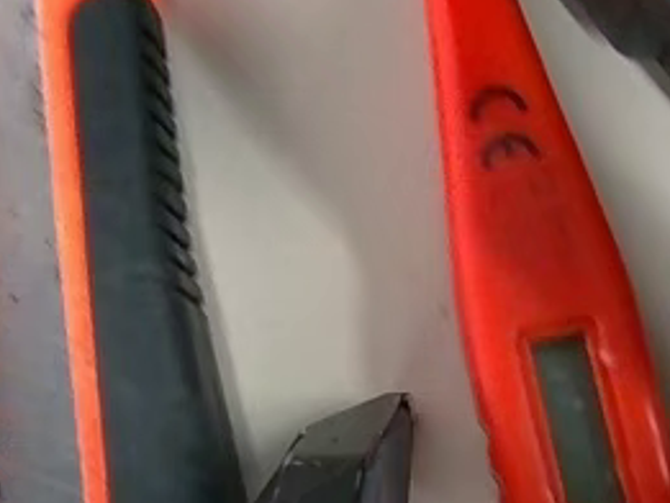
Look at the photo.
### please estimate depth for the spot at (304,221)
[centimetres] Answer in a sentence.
The camera is 10.6 centimeters from the spot at (304,221).

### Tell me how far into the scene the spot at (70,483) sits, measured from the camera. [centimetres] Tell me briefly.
Roughly 9.5 centimeters.

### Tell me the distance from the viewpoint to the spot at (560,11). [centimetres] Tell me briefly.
Roughly 10.5 centimeters from the viewpoint.

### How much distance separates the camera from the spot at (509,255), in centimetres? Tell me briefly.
Depth: 9.5 centimeters.

